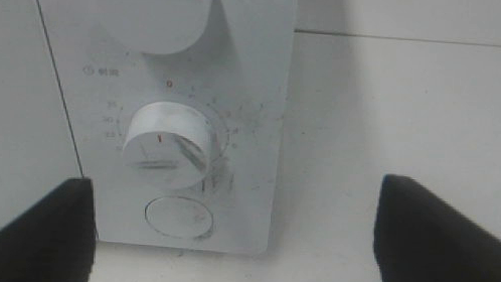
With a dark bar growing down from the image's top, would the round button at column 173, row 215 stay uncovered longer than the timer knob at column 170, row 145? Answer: Yes.
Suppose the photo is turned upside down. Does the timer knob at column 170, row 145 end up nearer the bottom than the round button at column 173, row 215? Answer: Yes.
